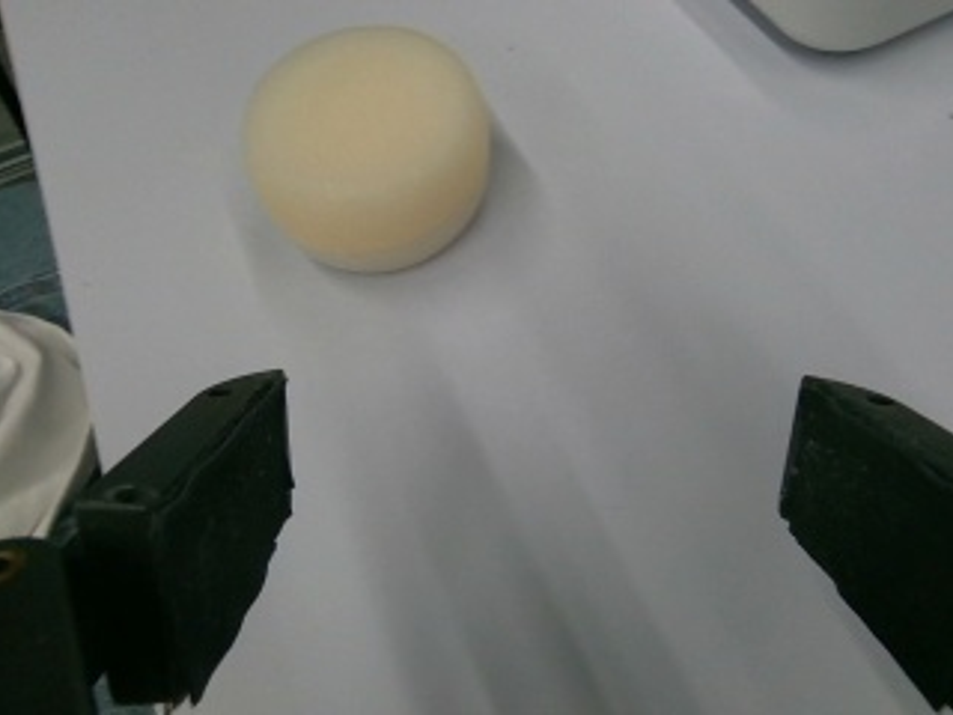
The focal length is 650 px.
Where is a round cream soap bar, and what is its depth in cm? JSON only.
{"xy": [370, 117], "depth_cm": 15.7}
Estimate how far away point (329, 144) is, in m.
0.155
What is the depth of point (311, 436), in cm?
16.5
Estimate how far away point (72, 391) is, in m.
0.289
